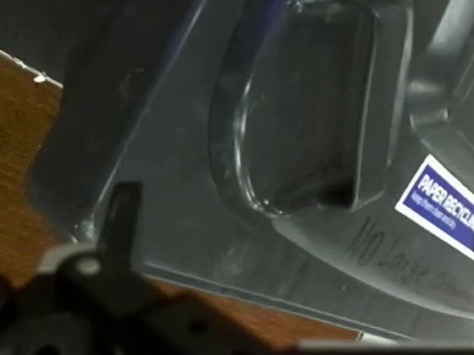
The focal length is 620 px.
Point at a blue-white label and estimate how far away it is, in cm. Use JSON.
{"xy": [438, 203], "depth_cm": 35.8}
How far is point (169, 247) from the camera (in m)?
0.291
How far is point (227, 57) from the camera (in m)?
0.273
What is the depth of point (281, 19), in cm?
26.4
